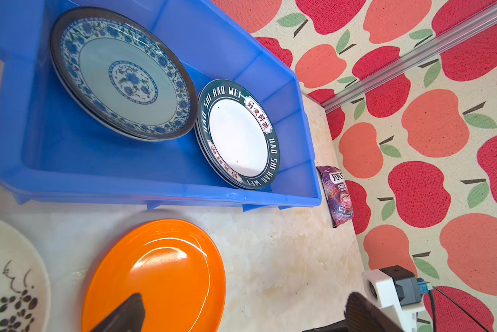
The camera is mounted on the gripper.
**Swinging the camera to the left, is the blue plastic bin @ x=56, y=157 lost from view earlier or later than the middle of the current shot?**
later

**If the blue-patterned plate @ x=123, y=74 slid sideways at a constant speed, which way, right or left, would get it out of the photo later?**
right

